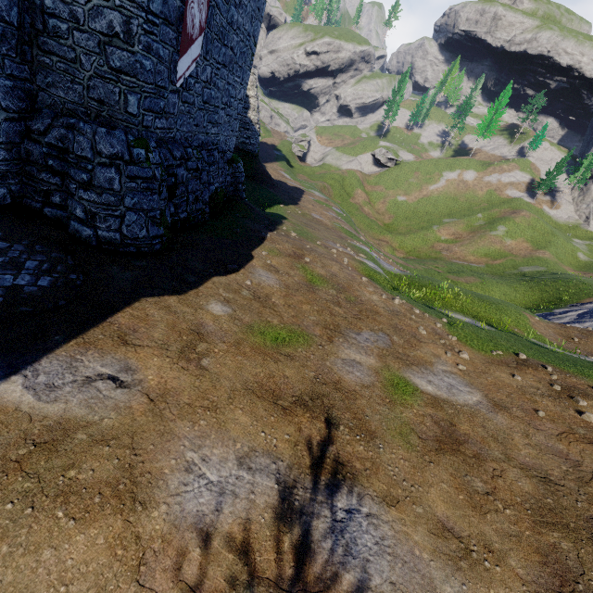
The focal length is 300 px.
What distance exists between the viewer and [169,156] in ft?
30.8

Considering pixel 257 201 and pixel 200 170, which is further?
pixel 257 201

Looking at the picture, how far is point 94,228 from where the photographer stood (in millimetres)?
7824

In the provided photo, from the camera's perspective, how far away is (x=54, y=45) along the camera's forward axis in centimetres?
721

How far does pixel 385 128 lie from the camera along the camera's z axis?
7819 cm

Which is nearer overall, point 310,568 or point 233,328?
point 310,568

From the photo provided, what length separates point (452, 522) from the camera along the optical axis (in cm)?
473

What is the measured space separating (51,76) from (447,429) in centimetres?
1280

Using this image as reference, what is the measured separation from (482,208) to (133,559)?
74899 millimetres

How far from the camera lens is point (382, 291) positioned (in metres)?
12.5

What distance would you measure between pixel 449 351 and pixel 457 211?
63.5 meters

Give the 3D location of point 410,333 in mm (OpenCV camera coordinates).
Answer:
(3798, 1225, 9922)

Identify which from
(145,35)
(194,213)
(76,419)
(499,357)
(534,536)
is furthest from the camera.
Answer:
(194,213)

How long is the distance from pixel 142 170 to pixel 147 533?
26.1 ft

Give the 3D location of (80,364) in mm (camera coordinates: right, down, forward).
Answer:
(-3483, 1096, 4773)

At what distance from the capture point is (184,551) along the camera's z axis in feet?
11.2

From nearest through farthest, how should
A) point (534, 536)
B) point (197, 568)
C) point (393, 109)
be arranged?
point (197, 568) → point (534, 536) → point (393, 109)

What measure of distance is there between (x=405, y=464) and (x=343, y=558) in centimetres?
207

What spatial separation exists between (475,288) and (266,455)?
38.8m

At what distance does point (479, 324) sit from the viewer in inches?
555

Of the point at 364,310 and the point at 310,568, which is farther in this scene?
the point at 364,310

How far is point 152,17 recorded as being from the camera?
7047 mm

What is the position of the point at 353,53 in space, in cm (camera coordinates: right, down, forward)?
(1499, -6398, 7800)
